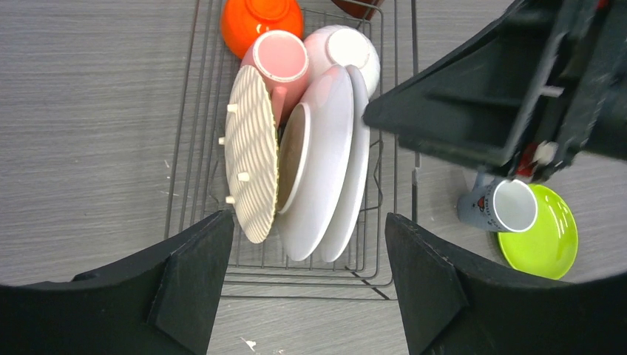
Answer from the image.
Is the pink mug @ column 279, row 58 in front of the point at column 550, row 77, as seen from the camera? no
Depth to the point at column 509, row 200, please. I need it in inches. roughly 16.5 inches
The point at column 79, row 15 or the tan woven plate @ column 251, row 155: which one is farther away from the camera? the point at column 79, row 15
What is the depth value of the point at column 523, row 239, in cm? roughly 50.1 centimetres
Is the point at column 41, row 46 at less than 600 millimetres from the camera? yes
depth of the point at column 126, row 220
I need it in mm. roughly 379 millimetres
